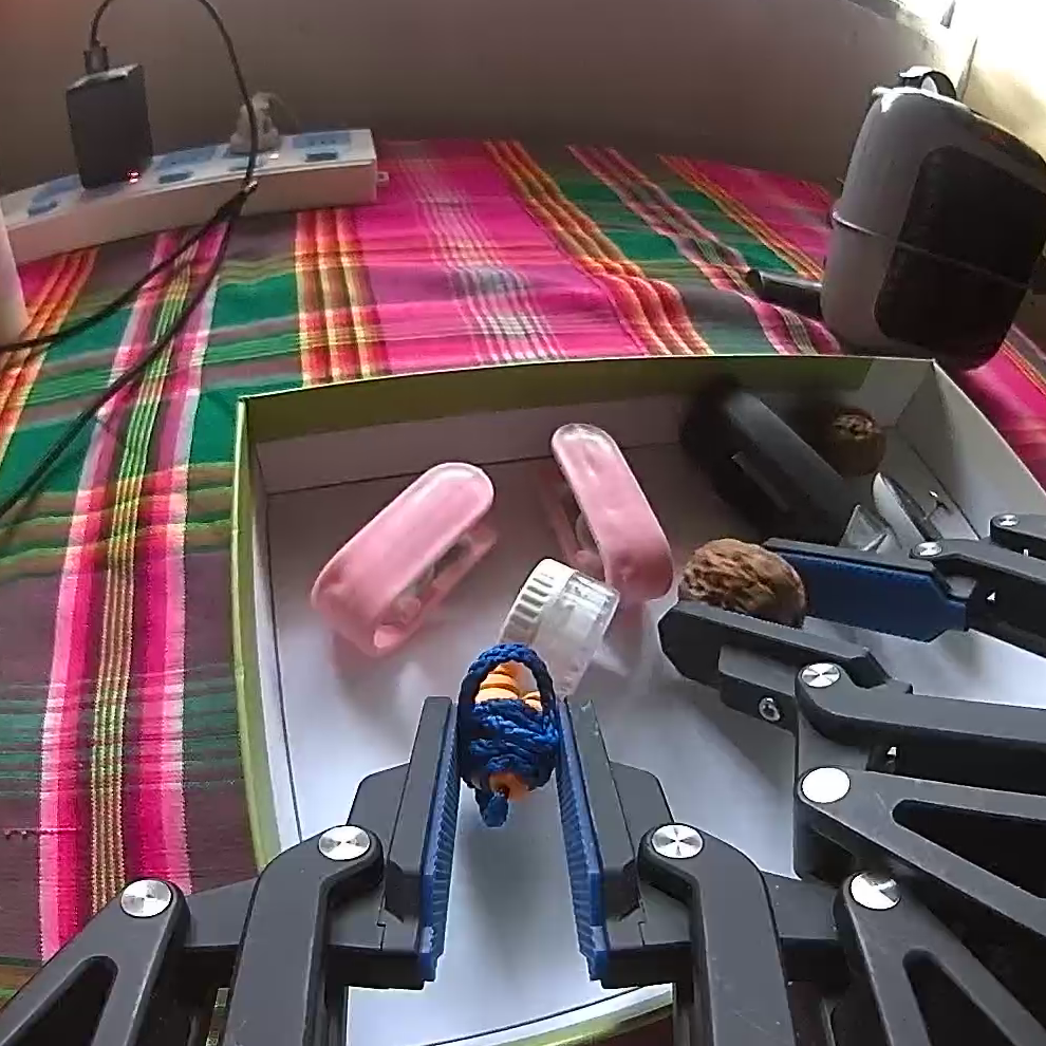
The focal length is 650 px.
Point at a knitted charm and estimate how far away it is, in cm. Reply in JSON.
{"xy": [507, 703], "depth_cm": 11.7}
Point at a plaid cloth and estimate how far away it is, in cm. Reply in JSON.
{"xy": [91, 703], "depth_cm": 13.1}
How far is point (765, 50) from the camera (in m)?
0.42
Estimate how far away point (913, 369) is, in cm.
20.4
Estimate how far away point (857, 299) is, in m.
0.24
